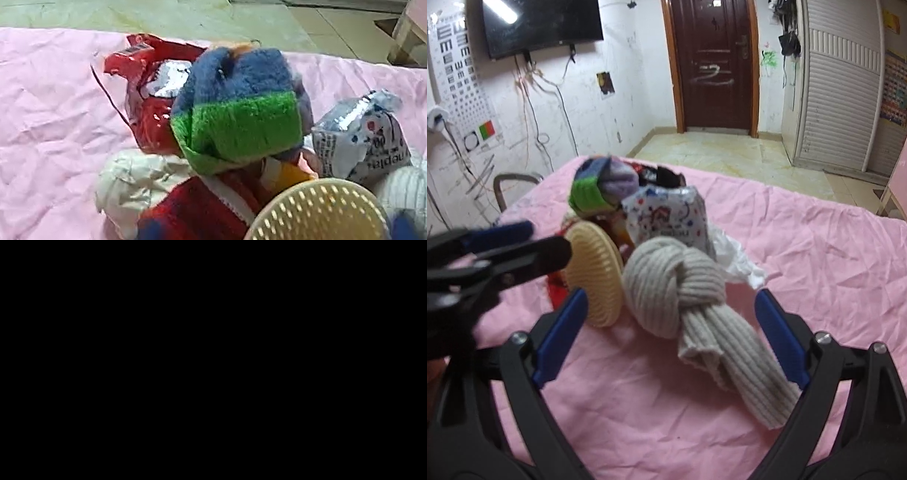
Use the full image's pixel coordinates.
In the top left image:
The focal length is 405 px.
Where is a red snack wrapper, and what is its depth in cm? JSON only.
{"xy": [150, 92], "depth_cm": 18.7}
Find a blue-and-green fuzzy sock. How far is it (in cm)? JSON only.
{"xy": [239, 119], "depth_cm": 14.7}
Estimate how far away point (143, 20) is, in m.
1.759
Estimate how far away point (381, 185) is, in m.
0.169
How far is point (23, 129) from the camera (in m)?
0.205
